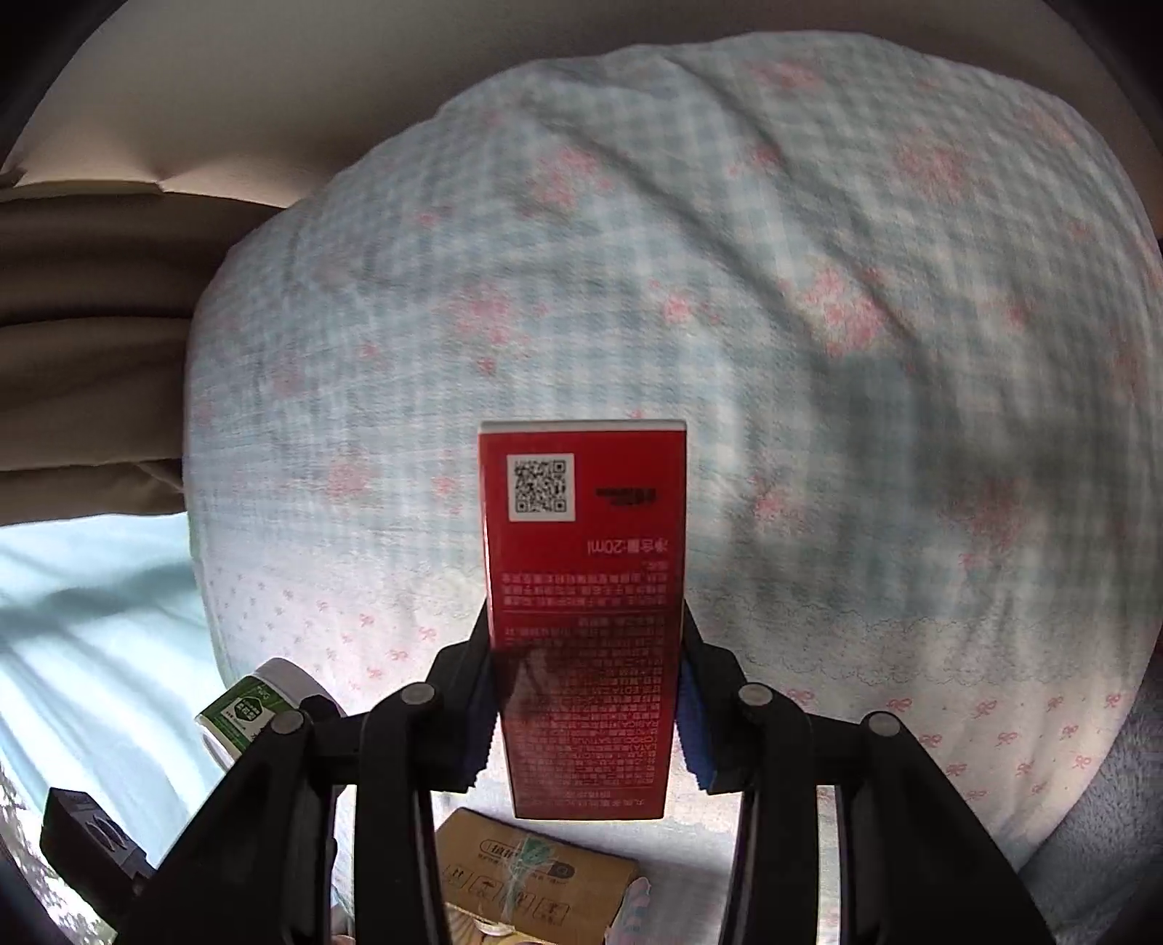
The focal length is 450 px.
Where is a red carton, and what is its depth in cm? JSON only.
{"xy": [583, 507], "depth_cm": 8.4}
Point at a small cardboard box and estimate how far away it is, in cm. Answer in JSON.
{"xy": [551, 871], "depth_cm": 26.1}
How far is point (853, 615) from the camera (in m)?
0.191
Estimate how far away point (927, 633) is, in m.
0.174
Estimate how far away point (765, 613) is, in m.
0.212
